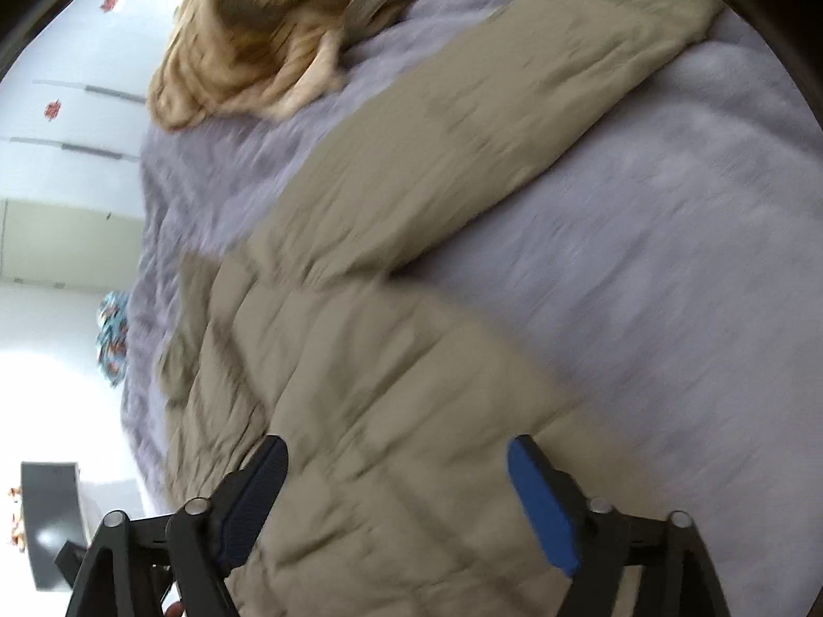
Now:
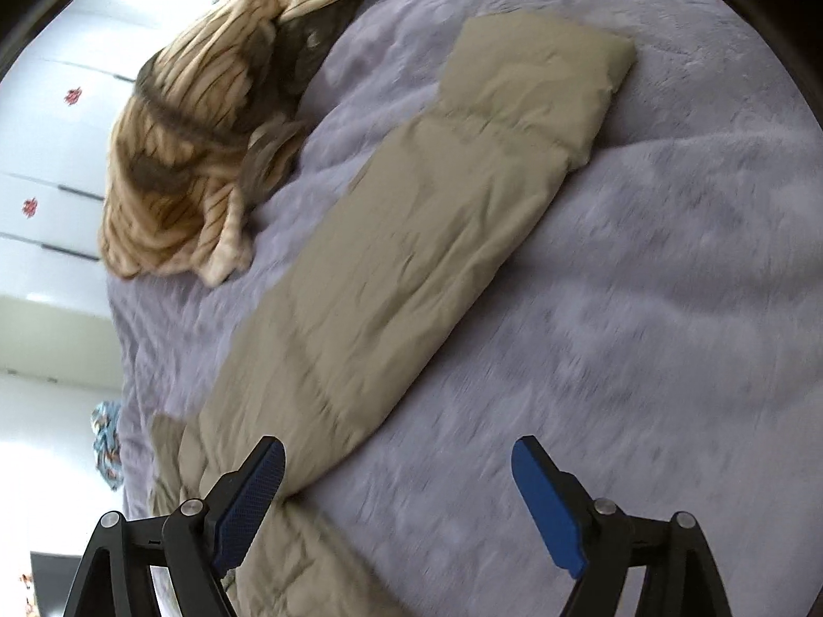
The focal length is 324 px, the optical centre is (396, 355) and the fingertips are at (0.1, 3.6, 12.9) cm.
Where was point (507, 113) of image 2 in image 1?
[639, 0]
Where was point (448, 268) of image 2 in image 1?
[614, 60]
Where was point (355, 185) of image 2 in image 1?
[499, 15]
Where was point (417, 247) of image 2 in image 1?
[582, 45]
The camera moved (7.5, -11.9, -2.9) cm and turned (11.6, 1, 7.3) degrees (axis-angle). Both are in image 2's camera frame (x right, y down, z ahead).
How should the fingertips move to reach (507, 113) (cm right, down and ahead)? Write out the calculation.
In image 1: (639, 0)
Lens distortion: too large to triangulate
Estimated depth ≈ 14.0 cm
Right of the camera ≈ 6.4 cm
Down from the camera ≈ -14.0 cm
Offset = (right, down, depth) - fingertips = (6.4, -14.0, 14.0) - (0.1, 3.6, 12.9) = (6.3, -17.6, 1.1) cm
Between the fingers? no
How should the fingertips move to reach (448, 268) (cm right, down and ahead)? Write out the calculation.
In image 1: (614, 60)
Lens distortion: too large to triangulate
Estimated depth ≈ 15.4 cm
Right of the camera ≈ 2.5 cm
Down from the camera ≈ -4.3 cm
Offset = (right, down, depth) - fingertips = (2.5, -4.3, 15.4) - (0.1, 3.6, 12.9) = (2.4, -7.9, 2.5) cm
Between the fingers? no
